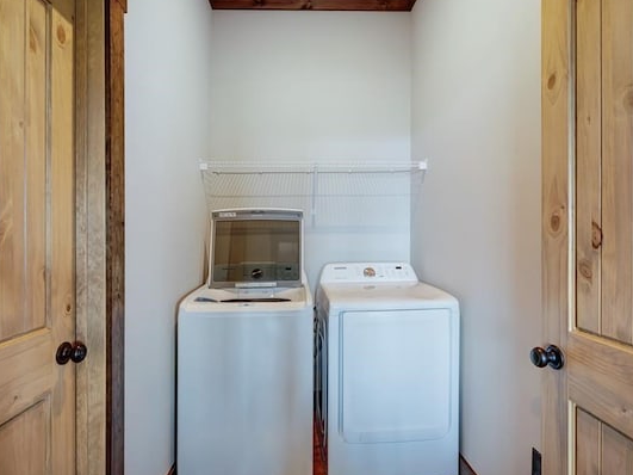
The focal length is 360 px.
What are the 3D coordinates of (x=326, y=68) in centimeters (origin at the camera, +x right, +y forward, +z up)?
(7, 250, 117)

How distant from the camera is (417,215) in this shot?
94.3 inches

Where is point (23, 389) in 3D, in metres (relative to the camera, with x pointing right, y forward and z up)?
(-0.71, 0.90, -0.37)

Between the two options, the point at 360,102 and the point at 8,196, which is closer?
the point at 8,196

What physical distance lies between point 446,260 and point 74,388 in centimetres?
169

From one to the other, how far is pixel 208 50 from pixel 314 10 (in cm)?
79

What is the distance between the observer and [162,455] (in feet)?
5.16

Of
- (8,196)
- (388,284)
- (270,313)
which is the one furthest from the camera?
(388,284)

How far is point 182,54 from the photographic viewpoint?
5.97 feet

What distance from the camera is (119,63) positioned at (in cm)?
116

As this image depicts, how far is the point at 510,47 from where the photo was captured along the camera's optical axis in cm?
134

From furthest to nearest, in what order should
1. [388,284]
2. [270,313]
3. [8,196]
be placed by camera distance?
[388,284]
[270,313]
[8,196]

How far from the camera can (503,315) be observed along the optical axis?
141 centimetres

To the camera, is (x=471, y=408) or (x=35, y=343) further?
(x=471, y=408)

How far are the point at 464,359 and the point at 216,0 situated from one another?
8.85 feet

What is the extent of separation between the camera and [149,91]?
56.0 inches

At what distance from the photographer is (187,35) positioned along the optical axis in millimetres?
1894

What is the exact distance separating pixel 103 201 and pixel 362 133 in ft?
5.96

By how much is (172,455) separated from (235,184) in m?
1.58

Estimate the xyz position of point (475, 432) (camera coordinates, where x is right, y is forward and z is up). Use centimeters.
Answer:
(74, 164, -91)

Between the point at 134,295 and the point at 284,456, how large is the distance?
1018 mm

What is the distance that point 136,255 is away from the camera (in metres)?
1.30

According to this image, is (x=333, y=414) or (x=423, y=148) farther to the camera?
(x=423, y=148)
